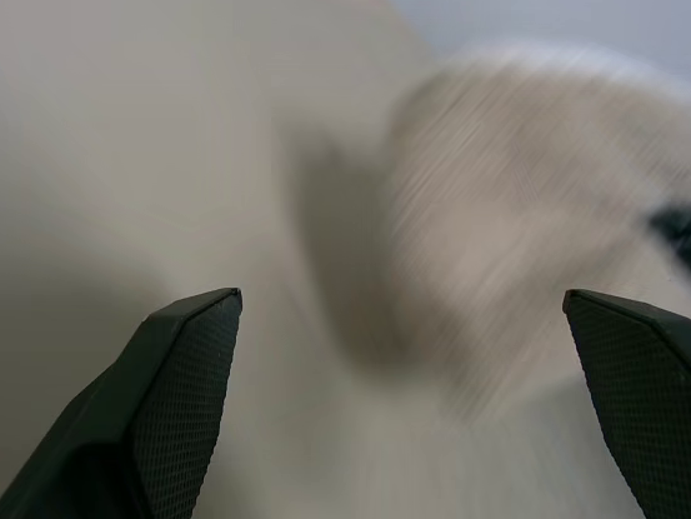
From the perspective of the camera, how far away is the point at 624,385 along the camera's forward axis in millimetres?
81

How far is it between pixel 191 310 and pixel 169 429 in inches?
0.79

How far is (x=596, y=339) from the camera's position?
0.092 m

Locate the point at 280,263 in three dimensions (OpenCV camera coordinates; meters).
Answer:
(-0.022, 0.001, 0.171)

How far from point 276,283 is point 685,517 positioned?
0.124 metres

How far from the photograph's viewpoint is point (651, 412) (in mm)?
73

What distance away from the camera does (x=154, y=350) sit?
0.229 feet

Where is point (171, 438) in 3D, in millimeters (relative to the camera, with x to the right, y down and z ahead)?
(-24, 25, 69)

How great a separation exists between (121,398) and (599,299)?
0.082 metres

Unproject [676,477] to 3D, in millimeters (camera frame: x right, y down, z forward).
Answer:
(47, 31, 68)

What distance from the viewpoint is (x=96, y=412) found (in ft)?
0.199

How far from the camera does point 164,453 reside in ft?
0.218

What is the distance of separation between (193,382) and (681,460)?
0.236ft

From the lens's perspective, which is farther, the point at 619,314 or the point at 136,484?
the point at 619,314

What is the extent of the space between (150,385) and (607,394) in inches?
2.99

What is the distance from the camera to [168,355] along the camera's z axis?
69 millimetres

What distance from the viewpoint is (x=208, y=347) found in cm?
8.4

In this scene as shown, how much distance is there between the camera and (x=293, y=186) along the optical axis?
19.7cm
